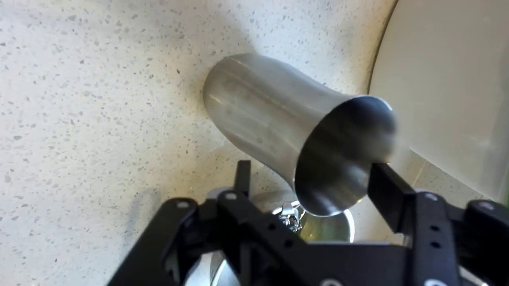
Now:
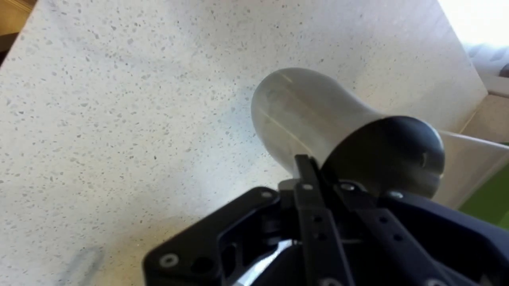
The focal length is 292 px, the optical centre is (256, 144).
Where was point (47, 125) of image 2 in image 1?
[39, 55]
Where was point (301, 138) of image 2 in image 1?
moved
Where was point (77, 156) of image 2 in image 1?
[90, 88]
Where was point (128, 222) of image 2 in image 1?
[174, 155]
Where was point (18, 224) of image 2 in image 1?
[59, 181]
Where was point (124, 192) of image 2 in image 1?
[158, 121]
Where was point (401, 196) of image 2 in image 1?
on the gripper
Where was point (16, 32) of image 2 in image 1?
out of view
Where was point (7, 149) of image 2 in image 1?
[7, 97]
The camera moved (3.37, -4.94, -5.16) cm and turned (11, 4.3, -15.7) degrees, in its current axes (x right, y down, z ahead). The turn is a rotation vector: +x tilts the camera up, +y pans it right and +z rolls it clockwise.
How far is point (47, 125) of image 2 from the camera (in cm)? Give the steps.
Match in image 1: (39, 55)
Lens distortion: small
With the camera's turn undone = (39, 55) rotated by (-11, -4.3, 15.7) degrees = (43, 52)
Shift in y = 52 - 125 = -73 px
Pixels from centre = 52 - 144 = -92 px
Depth = (focal length * move down - pixels from centre * move ahead) / shift = (292 * (-4.94) - (-92) * (-5.16)) / (-73) = (-1442.48 - 474.72) / (-73) = -1917.2 / (-73) = 26.3 cm
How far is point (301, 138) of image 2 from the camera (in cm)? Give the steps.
Match in image 1: it moved, so can't triangulate
Depth ≈ 18.1 cm
